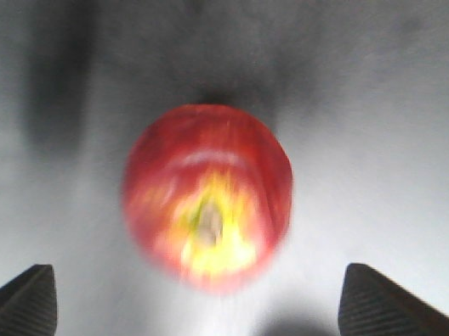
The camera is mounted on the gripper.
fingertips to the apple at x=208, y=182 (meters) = 0.004 to the right, 0.024 up and 0.032 forward
